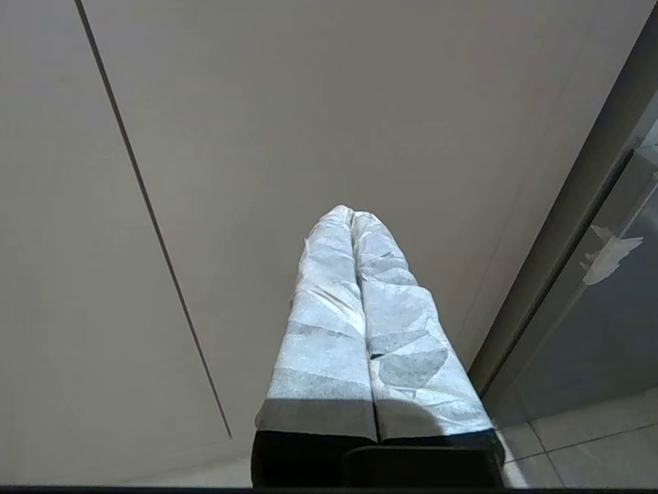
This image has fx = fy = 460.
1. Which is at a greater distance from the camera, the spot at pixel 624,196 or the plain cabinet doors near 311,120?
the spot at pixel 624,196
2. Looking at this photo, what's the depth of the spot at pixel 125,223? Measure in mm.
about 500 millimetres
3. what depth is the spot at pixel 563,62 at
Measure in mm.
about 494 millimetres
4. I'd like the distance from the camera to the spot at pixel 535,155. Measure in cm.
about 57.9 centimetres
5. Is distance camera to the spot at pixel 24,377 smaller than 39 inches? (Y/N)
Y
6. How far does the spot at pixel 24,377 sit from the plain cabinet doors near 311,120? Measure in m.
about 0.568 metres
